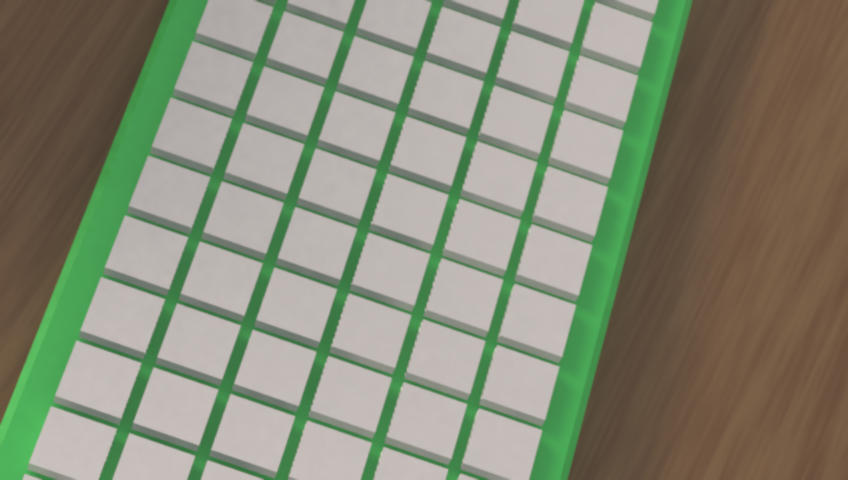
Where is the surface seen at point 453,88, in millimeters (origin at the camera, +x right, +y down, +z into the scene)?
(8, -39, 783)

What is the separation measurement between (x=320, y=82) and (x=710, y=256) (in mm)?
111

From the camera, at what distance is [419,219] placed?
75.9 cm

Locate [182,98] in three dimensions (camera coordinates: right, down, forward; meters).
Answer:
(-0.060, -0.035, 0.765)

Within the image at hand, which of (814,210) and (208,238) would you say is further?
(814,210)

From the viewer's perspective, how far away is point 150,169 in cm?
74.8

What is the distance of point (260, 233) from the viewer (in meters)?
0.745

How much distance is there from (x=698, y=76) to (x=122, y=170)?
6.64 inches

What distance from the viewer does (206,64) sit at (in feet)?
2.524

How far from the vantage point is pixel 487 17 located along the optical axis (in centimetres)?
80.1

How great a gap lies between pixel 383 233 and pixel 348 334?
0.110ft

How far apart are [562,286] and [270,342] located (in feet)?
0.253

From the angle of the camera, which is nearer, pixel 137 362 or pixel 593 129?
pixel 137 362

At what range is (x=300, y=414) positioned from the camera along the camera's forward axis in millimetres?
723

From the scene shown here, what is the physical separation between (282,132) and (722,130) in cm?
12.6

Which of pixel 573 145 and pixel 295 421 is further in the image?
pixel 573 145

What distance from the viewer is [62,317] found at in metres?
0.723

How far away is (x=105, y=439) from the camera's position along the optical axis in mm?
704

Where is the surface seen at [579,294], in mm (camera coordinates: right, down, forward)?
(39, 14, 761)

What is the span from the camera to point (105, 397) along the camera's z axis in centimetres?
71.0

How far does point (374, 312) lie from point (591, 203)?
0.069 meters
